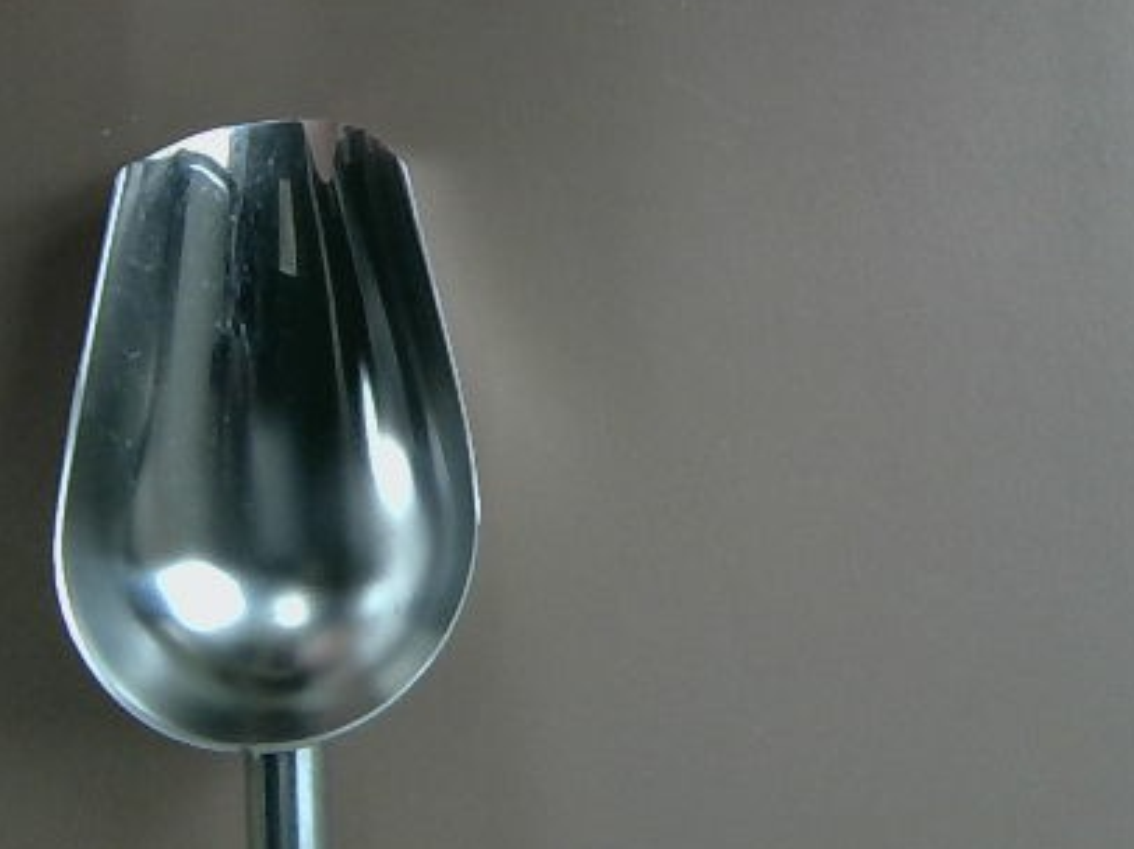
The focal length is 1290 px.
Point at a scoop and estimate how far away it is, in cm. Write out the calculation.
Pixel: (272, 501)
Opposite edges: (62, 491), (474, 550)
Size in pixels = sqrt((474 - 62)**2 + (550 - 491)**2) = 416 px
True size ~ 9.8 cm
Distance = focal length * true size / size in pixels = 1290 * 9.8 / 416 = 30.4 cm
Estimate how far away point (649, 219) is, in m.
0.341
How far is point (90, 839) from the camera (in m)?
0.344
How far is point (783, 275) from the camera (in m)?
0.343
